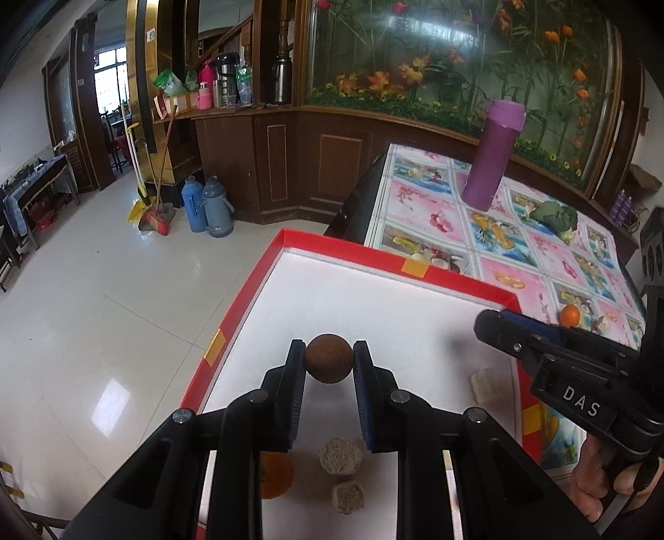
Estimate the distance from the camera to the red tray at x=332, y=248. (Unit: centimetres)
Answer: Roughly 25.0 centimeters
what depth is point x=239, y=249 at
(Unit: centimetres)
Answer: Roughly 144.4 centimeters
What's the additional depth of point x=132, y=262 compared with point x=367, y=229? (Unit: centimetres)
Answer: Roughly 100.1 centimeters
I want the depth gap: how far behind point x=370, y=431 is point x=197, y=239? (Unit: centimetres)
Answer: Roughly 142.1 centimeters
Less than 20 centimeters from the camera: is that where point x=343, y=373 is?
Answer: Yes
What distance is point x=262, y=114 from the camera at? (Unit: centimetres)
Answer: Roughly 109.7 centimeters
